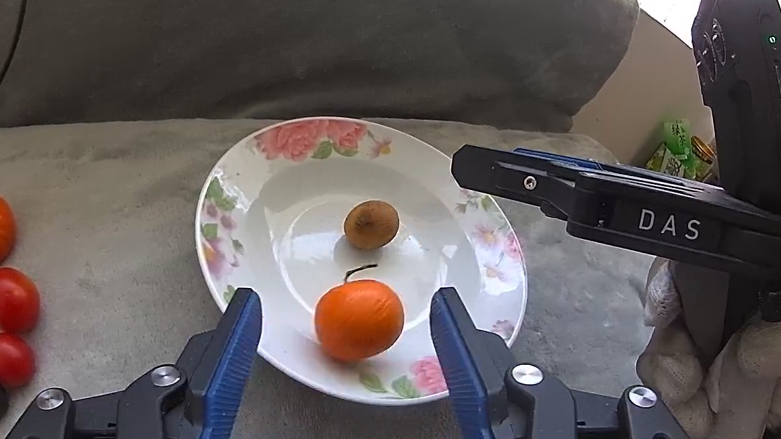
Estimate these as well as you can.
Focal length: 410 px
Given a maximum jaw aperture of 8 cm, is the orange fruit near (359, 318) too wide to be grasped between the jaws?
No
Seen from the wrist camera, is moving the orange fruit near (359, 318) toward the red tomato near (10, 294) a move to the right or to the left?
left
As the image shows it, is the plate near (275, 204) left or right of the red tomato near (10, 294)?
right
